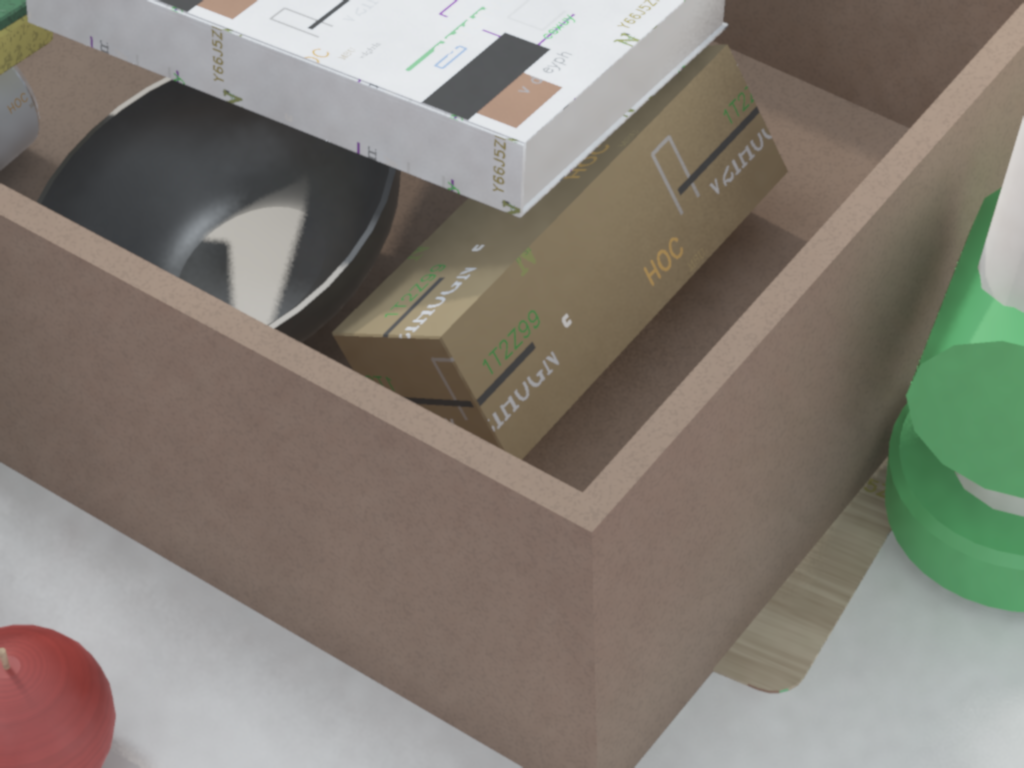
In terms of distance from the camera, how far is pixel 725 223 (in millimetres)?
1266

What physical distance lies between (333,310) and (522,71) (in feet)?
0.422

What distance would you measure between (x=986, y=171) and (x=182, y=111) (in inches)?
14.61

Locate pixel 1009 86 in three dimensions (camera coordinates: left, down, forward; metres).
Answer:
(-0.195, -0.117, 1.152)

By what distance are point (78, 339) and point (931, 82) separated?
0.426 meters

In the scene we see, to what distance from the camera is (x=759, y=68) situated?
4.551 ft

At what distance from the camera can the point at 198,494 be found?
1.151 meters

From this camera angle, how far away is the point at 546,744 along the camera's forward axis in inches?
43.63

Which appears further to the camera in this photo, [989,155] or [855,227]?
[989,155]

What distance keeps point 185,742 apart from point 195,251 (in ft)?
0.845

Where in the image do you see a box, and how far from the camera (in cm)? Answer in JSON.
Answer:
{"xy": [568, 264], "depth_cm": 120.2}

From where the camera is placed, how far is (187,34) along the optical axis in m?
1.207

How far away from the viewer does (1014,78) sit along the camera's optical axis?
115.3 centimetres

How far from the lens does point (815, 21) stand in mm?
1349

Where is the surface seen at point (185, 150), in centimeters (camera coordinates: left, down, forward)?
(14.8, -10.5, 132.5)

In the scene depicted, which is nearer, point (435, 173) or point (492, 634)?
point (492, 634)

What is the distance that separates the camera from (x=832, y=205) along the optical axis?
1325 millimetres
